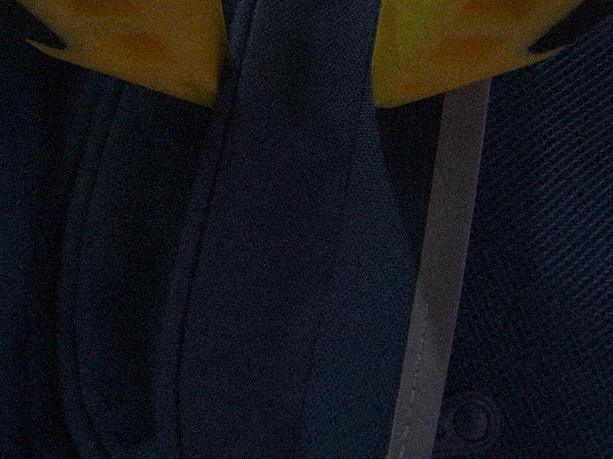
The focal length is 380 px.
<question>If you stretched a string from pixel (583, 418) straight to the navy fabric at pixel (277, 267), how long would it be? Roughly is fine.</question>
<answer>approx. 0.08 m</answer>
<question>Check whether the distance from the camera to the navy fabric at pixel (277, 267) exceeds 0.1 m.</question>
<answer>no</answer>
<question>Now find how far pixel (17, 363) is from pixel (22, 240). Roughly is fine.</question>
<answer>approx. 0.03 m</answer>
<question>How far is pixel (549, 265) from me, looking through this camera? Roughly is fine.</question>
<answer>approx. 0.09 m</answer>
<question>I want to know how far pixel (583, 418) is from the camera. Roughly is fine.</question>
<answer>approx. 0.09 m</answer>
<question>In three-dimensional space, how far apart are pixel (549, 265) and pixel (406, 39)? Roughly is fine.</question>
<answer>approx. 0.06 m</answer>
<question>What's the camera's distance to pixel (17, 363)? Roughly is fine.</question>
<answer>approx. 0.09 m</answer>
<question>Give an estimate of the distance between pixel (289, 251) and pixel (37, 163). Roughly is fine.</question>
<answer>approx. 0.07 m</answer>
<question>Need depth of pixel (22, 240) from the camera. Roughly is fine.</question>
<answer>approx. 0.09 m</answer>
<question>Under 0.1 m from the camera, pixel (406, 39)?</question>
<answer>yes</answer>
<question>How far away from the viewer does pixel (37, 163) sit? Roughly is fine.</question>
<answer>approx. 0.09 m</answer>
